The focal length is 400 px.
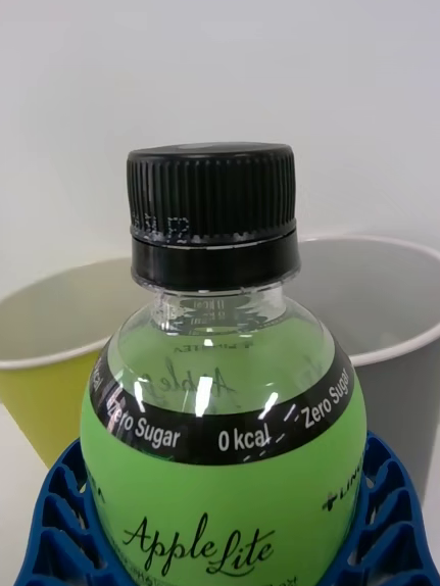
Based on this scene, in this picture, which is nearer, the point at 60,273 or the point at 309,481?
the point at 309,481

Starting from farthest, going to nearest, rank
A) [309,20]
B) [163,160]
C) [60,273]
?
[60,273] → [309,20] → [163,160]

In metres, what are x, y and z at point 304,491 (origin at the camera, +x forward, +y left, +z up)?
(0.079, -0.017, -0.039)

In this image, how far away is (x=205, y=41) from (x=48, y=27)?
0.498 ft

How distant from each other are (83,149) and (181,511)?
0.402m

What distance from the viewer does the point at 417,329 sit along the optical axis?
32.6 cm

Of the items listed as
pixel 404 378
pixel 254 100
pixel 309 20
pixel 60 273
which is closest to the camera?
pixel 404 378

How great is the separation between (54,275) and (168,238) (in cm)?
41.6

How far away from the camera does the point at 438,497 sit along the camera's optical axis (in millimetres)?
365

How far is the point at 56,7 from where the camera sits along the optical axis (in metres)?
0.352

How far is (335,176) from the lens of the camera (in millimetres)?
359

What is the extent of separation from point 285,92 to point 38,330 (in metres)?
0.338

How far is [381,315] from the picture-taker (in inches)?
14.62

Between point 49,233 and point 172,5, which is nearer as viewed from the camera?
point 172,5

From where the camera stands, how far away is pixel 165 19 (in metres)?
0.333

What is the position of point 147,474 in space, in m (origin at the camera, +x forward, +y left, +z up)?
(0.078, 0.014, -0.035)

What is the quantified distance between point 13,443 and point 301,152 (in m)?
0.504

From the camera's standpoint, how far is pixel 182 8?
326 millimetres

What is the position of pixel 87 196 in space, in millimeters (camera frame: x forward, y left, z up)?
(432, 143, 104)

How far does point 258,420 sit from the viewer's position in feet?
0.254

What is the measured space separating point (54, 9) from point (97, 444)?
0.411 m

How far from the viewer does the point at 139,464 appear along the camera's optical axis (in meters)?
0.079

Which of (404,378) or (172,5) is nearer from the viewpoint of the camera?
(404,378)
